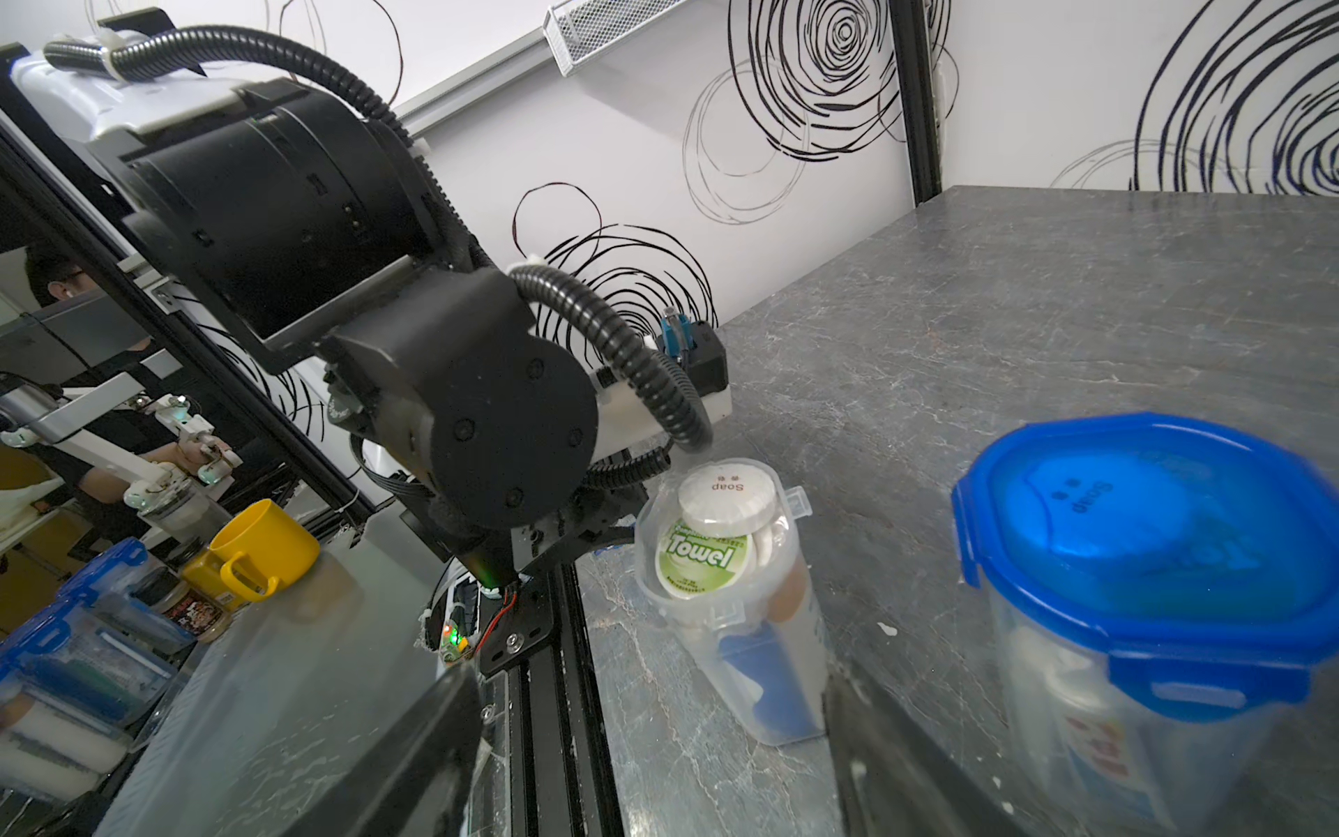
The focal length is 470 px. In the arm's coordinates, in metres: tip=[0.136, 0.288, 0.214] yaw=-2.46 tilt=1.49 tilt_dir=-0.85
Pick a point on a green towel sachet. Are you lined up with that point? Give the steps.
Green towel sachet: pixel (699, 559)
Going straight down, the gripper lands: below the image
Gap right in the image ~ -0.011 m
Gap up in the image ~ 0.088 m
Image right, in the arm's axes = (cos(yaw), sin(yaw)) = (cos(-2.46), sin(-2.46)) = (-0.777, -0.630)
Image up, in the arm's axes = (-sin(yaw), cos(yaw)) = (0.630, -0.777)
Move = gap right * image right + gap up * image up = -0.011 * (-0.777, -0.630) + 0.088 * (0.630, -0.777) = (0.064, -0.061) m
New position = tip + move = (0.136, 0.288) + (0.064, -0.061) = (0.200, 0.227) m
Distance to move = sqrt(0.064**2 + (-0.061)**2) = 0.088 m
Lined up (within 0.02 m)? 0.088 >= 0.02, so no
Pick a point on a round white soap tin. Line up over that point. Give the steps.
Round white soap tin: pixel (727, 489)
Going straight down, the gripper lands: below the image
Gap right in the image ~ 0.008 m
Gap up in the image ~ 0.112 m
Image right, in the arm's axes = (cos(yaw), sin(yaw)) = (cos(-2.46), sin(-2.46)) = (-0.777, -0.630)
Image up, in the arm's axes = (-sin(yaw), cos(yaw)) = (0.630, -0.777)
Move = gap right * image right + gap up * image up = 0.008 * (-0.777, -0.630) + 0.112 * (0.630, -0.777) = (0.064, -0.092) m
New position = tip + move = (0.136, 0.288) + (0.064, -0.092) = (0.200, 0.196) m
Distance to move = sqrt(0.064**2 + (-0.092)**2) = 0.112 m
Lined up already (within 0.02 m)? 0.112 >= 0.02, so no
